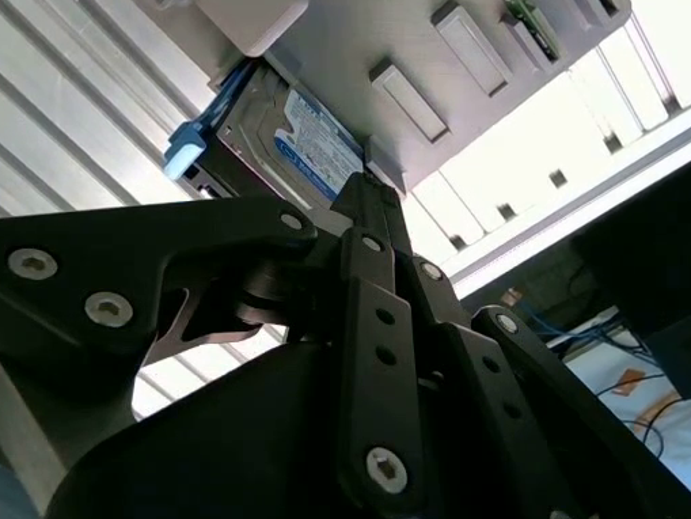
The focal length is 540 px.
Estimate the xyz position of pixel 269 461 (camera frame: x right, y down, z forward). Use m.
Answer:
(-0.010, 0.025, 0.068)

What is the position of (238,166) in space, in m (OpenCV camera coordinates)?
(-0.039, -0.034, 0.192)

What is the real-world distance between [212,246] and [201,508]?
0.157 ft

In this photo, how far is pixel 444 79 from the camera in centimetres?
31.7

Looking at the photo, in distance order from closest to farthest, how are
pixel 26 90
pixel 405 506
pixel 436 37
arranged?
1. pixel 405 506
2. pixel 436 37
3. pixel 26 90

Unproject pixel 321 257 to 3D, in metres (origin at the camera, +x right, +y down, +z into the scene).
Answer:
(-0.005, 0.000, 0.114)

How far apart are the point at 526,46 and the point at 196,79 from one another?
194mm

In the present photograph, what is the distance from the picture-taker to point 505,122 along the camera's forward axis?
342 millimetres

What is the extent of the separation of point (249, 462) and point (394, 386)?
24mm

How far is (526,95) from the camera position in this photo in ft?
1.07

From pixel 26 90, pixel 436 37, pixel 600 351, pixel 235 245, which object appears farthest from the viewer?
pixel 600 351

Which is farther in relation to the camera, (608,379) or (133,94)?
(608,379)

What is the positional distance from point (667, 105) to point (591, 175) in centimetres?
6.1

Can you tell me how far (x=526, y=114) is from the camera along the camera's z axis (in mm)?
340

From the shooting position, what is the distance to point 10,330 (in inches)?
2.74

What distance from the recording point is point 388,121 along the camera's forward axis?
0.33 meters

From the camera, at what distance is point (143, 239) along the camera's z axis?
0.291 ft

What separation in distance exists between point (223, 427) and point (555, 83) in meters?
0.33

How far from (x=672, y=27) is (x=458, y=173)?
14.8 cm

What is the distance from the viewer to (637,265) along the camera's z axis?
1174mm

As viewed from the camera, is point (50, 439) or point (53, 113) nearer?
point (50, 439)

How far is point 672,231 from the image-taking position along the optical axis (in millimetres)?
1163
